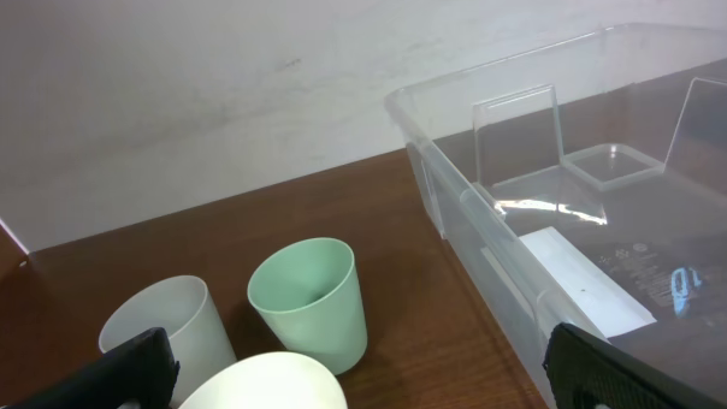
depth of pixel x=681, y=265: 29 cm
camera-to-pixel x=295, y=79 distance: 57 cm
depth to pixel x=194, y=393: 25 cm
lens-to-pixel x=421, y=341 distance: 30 cm
